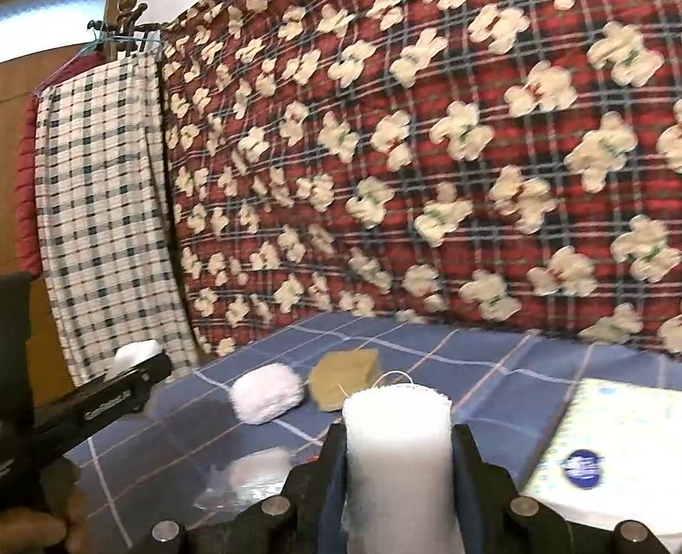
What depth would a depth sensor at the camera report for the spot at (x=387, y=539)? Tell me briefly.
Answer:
I'd say 8.0 cm.
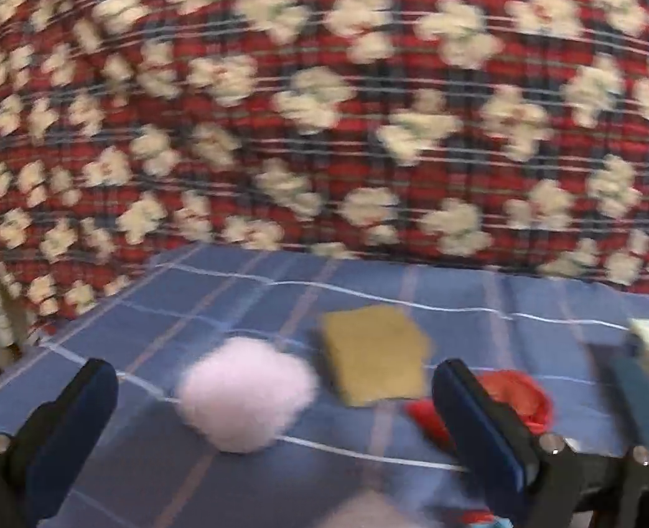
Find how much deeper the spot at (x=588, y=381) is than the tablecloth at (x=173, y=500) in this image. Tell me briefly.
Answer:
The spot at (x=588, y=381) is farther by 8.1 cm.
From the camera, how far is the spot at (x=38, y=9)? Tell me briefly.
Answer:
It's roughly 39.1 cm from the lens.
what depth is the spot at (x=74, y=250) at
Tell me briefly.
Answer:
Somewhere near 54.7 cm.
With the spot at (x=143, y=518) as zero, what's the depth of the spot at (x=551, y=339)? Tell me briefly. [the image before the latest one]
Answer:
16.7 cm behind.
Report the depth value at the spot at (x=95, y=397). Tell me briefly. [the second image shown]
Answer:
Depth: 8.4 cm.
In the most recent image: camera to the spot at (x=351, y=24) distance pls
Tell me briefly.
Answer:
Depth: 32.0 cm.
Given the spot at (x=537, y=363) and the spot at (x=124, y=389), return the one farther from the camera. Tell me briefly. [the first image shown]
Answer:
The spot at (x=537, y=363), by depth.
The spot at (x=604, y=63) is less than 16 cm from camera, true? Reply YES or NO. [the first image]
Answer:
NO
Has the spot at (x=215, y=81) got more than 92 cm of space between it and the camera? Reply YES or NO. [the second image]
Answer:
NO
